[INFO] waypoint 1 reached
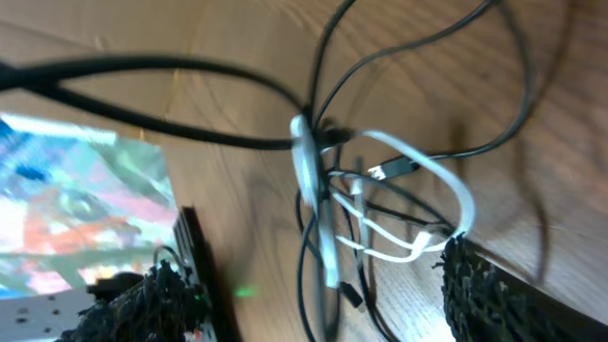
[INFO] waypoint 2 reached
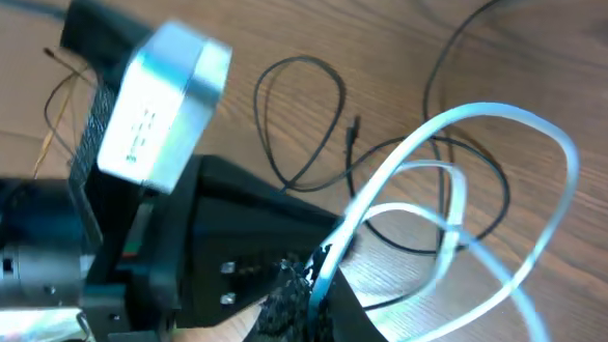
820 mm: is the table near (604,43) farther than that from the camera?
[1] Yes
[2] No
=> [2] No
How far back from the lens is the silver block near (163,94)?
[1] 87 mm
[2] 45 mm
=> [1] 87 mm
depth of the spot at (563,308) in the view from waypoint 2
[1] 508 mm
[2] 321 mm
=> [2] 321 mm
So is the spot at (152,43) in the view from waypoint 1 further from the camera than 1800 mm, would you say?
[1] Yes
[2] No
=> [2] No
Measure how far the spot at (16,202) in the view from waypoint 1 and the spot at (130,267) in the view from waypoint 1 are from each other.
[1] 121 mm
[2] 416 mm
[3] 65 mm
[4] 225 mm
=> [2] 416 mm
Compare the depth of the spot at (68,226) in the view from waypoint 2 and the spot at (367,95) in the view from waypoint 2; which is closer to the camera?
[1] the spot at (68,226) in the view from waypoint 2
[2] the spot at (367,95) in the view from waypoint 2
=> [1] the spot at (68,226) in the view from waypoint 2
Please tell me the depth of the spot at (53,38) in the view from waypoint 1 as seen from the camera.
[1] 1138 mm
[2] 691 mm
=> [2] 691 mm
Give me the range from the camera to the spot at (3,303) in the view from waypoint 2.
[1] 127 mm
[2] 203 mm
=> [1] 127 mm
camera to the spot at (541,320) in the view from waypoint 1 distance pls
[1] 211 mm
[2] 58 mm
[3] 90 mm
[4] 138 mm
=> [2] 58 mm
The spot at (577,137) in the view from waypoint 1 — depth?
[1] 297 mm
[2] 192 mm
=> [2] 192 mm
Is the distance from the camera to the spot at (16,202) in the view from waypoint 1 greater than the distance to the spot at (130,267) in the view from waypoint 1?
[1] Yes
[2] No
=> [2] No
